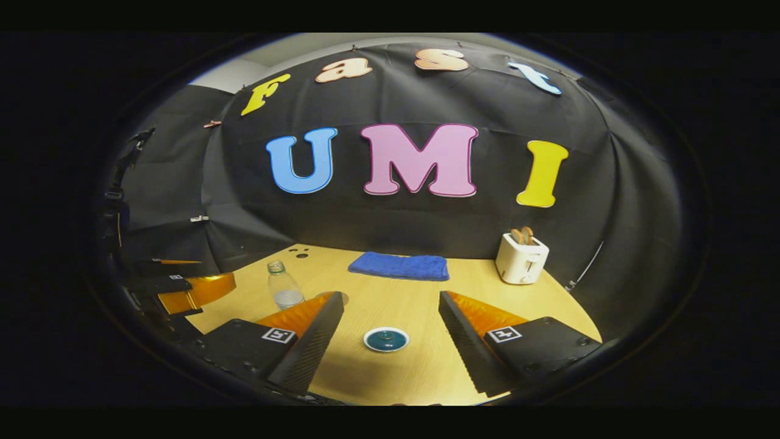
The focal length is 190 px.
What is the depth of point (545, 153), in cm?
50.7
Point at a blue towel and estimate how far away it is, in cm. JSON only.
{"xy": [415, 267], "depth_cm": 67.5}
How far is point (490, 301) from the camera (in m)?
0.474
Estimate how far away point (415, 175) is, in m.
0.656
